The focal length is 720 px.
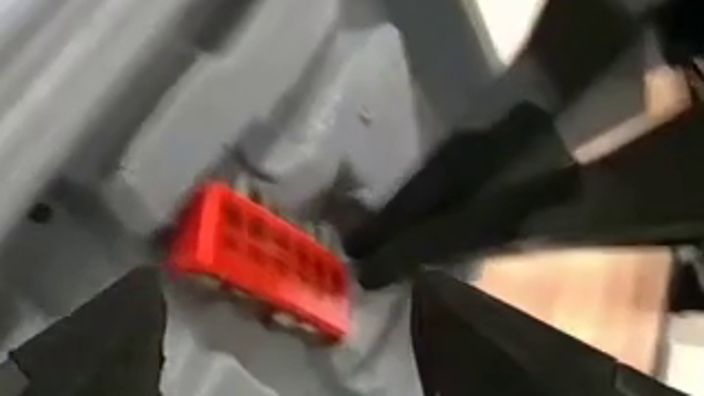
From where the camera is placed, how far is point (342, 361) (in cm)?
16.6

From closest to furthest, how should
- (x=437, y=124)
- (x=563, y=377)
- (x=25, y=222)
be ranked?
1. (x=563, y=377)
2. (x=25, y=222)
3. (x=437, y=124)

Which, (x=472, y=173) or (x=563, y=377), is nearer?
(x=563, y=377)

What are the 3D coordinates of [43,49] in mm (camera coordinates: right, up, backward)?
(-44, 21, -96)

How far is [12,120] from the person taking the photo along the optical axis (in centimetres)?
9.1

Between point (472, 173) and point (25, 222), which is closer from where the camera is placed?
point (25, 222)

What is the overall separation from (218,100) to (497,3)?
0.175 meters

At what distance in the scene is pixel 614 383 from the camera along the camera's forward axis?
74 millimetres

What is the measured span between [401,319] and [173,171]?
0.082 m

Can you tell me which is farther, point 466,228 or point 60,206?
point 466,228

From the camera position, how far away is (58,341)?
7.4 cm

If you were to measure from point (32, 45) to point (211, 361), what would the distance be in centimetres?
6.7

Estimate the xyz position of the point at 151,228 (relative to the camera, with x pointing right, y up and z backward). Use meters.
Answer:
(-0.035, -0.005, -0.122)

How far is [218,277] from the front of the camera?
4.98 inches

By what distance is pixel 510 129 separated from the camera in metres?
0.150

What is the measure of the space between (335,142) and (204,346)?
54 mm

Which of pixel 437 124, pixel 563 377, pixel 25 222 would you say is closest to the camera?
pixel 563 377

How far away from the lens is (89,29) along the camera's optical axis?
0.333 feet

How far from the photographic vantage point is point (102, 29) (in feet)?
0.337

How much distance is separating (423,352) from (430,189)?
0.197 ft

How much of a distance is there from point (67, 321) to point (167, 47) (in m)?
0.064

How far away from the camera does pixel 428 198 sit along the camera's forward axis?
6.21 inches

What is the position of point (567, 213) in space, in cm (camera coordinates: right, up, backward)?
(4.0, -0.3, -14.5)
